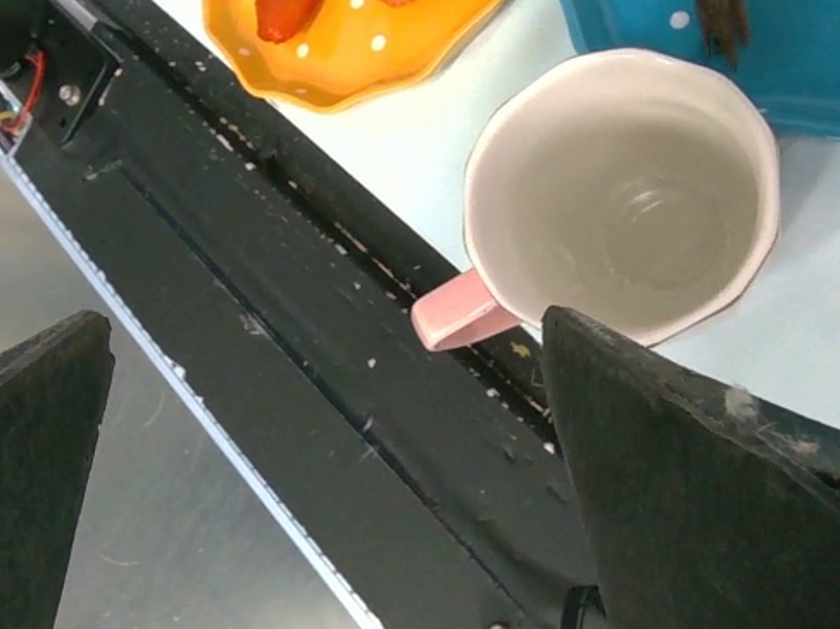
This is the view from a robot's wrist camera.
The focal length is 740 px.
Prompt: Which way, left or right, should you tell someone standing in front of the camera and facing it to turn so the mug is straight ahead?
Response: left

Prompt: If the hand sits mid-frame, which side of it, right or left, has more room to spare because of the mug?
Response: left

